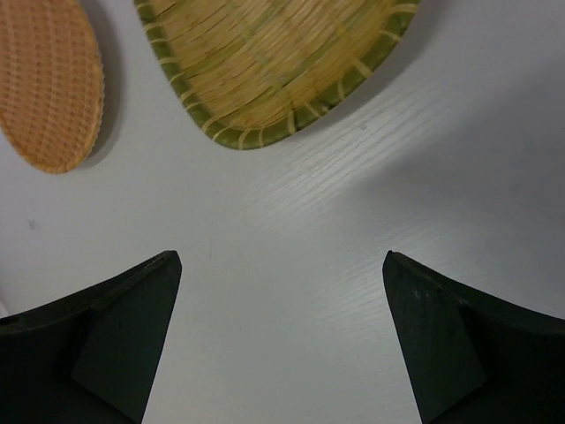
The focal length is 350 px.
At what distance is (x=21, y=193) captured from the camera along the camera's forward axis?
41.3 centimetres

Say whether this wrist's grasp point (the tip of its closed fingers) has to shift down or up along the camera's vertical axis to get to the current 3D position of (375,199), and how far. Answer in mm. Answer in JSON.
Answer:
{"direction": "up", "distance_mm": 28}

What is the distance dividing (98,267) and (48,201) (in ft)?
0.321

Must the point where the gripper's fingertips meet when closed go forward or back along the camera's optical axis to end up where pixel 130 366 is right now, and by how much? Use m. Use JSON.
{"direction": "back", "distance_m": 0.047}

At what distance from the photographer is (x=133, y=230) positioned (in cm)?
33.7

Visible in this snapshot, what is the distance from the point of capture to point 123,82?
30.0 cm

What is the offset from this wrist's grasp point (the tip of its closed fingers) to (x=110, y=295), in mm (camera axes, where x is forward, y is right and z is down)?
(-54, -46, 2)

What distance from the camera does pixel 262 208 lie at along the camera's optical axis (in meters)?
0.266

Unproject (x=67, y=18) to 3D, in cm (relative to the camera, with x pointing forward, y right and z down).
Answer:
(29.0, -17.8, -16.1)

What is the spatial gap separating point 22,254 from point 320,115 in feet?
1.476

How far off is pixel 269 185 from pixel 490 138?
0.469 ft

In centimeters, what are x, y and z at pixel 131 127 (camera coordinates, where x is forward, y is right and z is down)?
(30.8, -13.1, -7.4)

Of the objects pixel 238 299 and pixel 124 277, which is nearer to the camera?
pixel 124 277

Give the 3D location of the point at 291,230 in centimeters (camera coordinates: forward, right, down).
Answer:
(25.8, 0.9, 1.4)

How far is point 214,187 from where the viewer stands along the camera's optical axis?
282 millimetres

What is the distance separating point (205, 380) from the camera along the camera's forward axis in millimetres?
340

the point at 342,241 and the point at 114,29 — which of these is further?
the point at 114,29

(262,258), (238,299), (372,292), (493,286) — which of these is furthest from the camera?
(238,299)

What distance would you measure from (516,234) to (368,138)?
0.101m

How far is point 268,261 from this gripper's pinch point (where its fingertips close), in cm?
12.7

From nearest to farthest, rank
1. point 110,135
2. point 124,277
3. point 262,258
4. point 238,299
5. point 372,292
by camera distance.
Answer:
point 124,277, point 372,292, point 262,258, point 238,299, point 110,135

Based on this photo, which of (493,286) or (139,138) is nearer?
(493,286)

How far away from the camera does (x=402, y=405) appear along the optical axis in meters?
0.250

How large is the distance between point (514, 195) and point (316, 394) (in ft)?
0.684

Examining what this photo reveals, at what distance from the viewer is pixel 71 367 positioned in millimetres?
74

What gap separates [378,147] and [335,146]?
0.090 ft

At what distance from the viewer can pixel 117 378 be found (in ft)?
0.310
